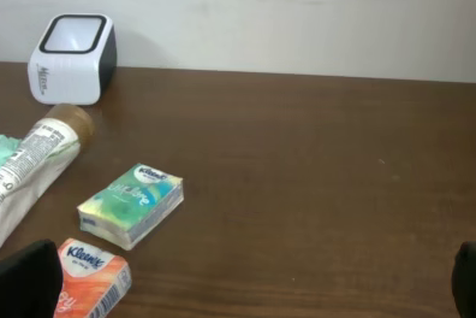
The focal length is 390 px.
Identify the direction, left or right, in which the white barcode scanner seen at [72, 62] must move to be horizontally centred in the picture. Right
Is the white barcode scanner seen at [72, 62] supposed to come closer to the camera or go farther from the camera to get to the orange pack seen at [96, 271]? Closer
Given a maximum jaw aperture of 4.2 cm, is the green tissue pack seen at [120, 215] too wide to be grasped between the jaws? Yes
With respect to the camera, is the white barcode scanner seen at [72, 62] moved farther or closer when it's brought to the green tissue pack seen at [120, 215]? Closer
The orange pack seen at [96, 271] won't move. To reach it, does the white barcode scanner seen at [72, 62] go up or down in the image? Down
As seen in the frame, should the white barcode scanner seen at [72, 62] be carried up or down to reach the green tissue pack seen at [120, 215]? Down
